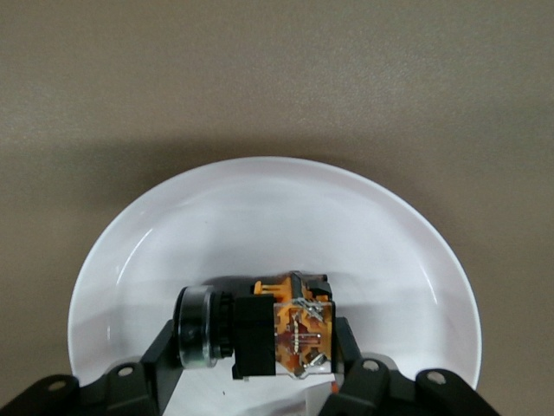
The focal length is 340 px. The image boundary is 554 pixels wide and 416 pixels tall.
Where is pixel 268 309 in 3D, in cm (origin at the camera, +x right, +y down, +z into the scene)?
(-0.4, 4.1, 13.7)

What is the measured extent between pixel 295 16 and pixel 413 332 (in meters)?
0.153

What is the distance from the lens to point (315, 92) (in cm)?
14.3

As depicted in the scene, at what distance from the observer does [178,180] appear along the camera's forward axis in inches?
5.39

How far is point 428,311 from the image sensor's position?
159 millimetres

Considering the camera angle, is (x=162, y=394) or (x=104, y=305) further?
(x=104, y=305)

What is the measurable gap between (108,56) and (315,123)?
9.3cm

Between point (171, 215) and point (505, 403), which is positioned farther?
point (505, 403)

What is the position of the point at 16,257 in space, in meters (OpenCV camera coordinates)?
(-0.130, 0.024, 0.164)

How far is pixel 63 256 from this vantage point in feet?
0.535

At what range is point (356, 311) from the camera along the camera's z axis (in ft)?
0.530

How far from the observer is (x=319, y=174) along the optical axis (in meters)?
0.142

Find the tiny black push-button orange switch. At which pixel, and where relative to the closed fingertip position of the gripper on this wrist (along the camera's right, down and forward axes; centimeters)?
(282, 336), offset (1.2, -0.8, -2.7)

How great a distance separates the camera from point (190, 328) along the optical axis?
13.4cm

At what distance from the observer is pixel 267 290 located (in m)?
0.147

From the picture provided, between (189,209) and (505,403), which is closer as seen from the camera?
(189,209)

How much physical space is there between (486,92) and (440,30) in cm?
3.2

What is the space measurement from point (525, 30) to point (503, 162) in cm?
5.3
